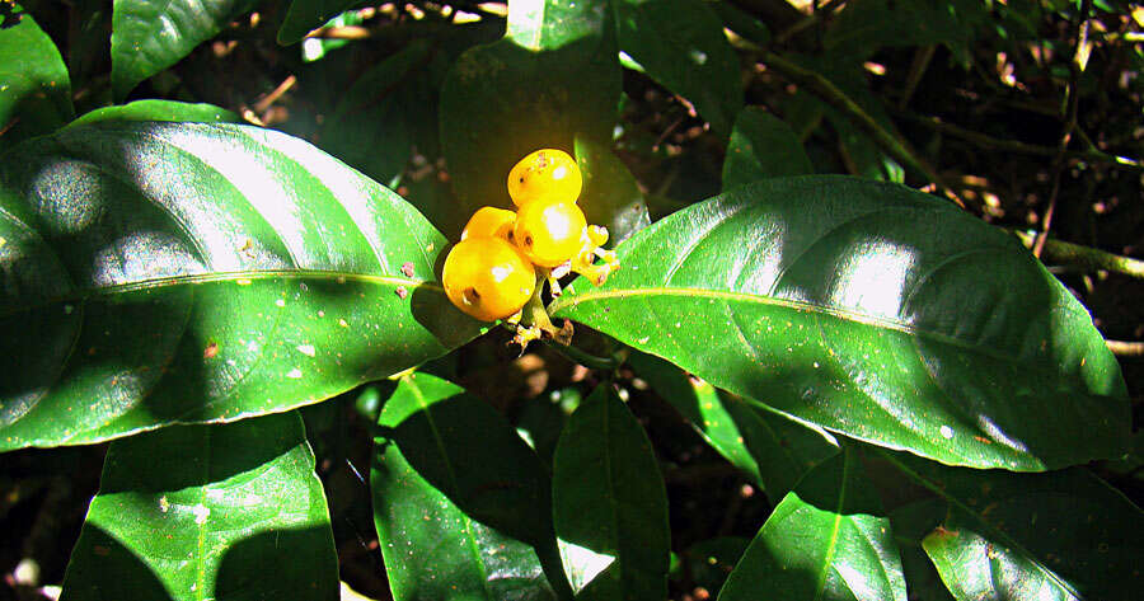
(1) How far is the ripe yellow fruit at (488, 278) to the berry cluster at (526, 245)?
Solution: 0.008 m
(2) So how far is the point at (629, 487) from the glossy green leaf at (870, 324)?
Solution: 0.048 m
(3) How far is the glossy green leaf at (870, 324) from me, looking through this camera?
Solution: 0.129 m
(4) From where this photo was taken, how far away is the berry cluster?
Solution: 0.119 m
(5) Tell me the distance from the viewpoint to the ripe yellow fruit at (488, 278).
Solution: 0.115 m
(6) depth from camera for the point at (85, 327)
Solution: 0.111 m
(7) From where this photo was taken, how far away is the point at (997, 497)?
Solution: 0.144 m
